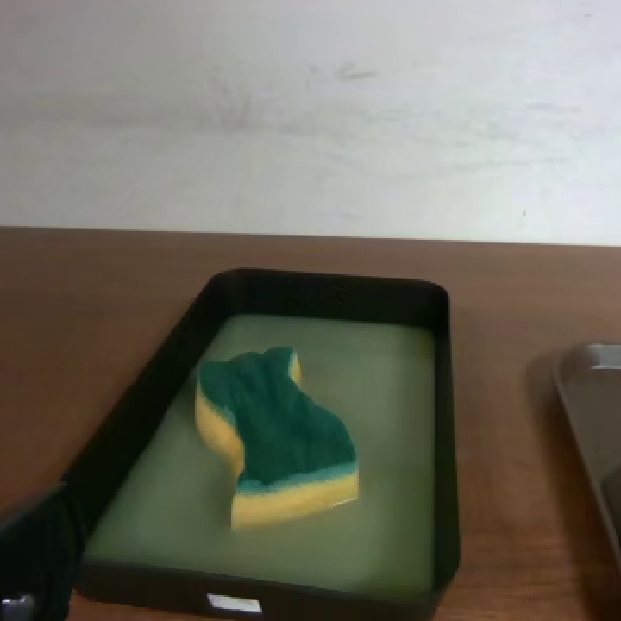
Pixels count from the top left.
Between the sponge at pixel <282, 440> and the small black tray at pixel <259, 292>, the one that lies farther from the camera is the small black tray.
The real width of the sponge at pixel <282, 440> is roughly 3 inches.
